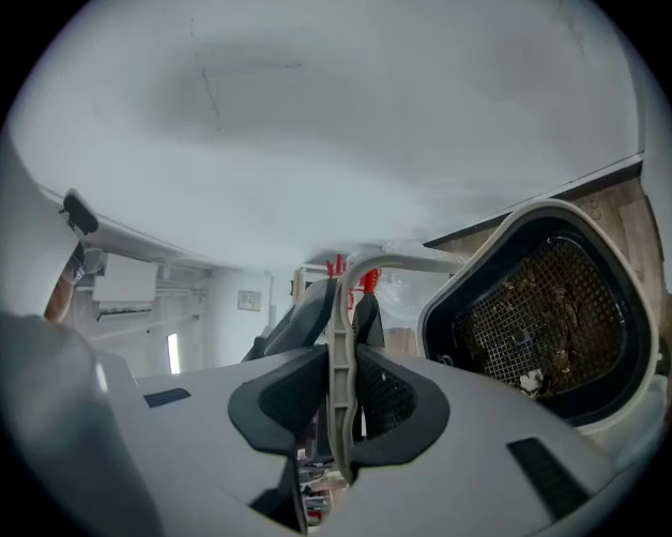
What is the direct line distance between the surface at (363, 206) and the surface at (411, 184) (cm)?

17.3 cm

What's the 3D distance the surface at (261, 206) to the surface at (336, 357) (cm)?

58.3 cm

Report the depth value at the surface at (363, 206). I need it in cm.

48.7 cm

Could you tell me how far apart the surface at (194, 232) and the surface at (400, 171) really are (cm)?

119.2 cm

